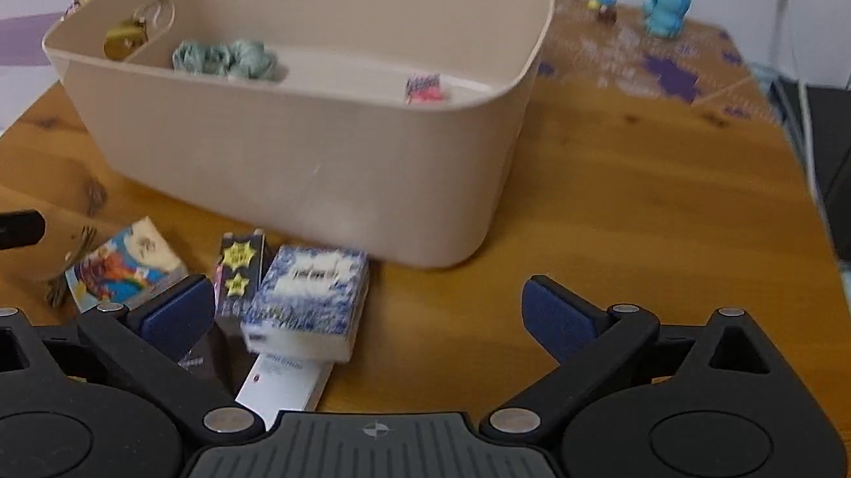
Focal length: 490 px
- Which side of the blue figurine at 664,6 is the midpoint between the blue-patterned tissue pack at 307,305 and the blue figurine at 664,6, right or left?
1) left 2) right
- 1) left
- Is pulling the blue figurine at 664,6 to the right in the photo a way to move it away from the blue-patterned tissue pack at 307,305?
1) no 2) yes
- 2) yes
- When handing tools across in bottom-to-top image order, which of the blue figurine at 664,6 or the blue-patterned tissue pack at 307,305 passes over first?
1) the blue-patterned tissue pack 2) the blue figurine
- 1) the blue-patterned tissue pack
